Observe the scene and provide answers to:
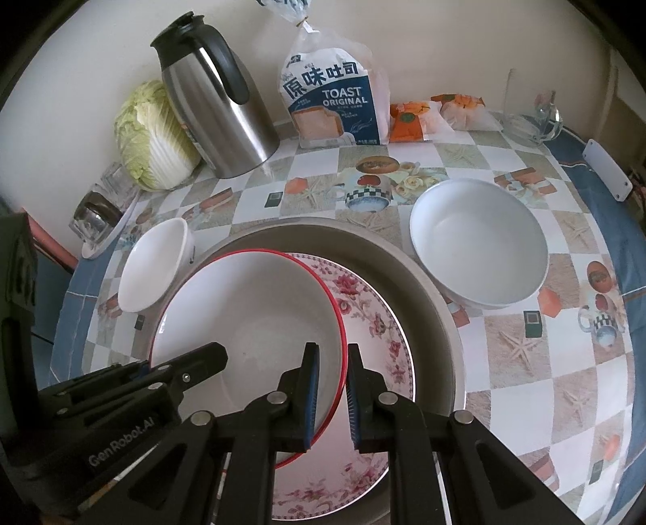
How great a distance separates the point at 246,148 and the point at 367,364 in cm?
33.1

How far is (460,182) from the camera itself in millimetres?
174

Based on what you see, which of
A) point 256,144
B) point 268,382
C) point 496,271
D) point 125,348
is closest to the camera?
point 268,382

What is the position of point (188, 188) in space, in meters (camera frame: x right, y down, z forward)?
(-0.247, -0.171, 0.369)

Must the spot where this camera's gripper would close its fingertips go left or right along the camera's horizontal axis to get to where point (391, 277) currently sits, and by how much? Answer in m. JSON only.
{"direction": "right", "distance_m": 0.039}

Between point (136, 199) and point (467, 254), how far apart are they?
2.012 feet

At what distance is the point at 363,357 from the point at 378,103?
0.926 ft

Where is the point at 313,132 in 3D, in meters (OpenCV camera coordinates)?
(-0.019, -0.206, 0.290)

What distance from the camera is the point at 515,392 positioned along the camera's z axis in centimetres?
14.2

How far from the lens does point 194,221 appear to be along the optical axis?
31.7 centimetres

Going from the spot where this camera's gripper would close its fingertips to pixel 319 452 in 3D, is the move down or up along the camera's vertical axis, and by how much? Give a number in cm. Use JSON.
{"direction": "down", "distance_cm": 7.1}

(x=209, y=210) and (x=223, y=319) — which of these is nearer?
(x=223, y=319)

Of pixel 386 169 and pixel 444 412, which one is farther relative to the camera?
pixel 386 169

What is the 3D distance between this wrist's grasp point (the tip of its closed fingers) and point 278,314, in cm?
4.7

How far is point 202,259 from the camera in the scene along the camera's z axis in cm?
19.2

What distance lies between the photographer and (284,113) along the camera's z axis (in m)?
0.382

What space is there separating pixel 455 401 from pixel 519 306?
128mm

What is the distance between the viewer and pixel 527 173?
0.224 meters

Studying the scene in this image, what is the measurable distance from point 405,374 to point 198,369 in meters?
0.114

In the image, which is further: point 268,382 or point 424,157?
point 424,157

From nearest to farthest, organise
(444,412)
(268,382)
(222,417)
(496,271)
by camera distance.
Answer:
(222,417)
(444,412)
(268,382)
(496,271)

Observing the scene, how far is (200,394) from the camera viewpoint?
13.2 cm

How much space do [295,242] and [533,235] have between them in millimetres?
193

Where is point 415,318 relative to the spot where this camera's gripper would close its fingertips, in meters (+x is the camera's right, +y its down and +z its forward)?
(0.050, -0.017, 0.008)

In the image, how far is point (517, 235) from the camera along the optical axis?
15.8cm

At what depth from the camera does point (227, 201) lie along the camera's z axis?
31.5cm

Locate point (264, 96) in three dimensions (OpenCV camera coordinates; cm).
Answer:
(-11.5, -34.5, 34.8)
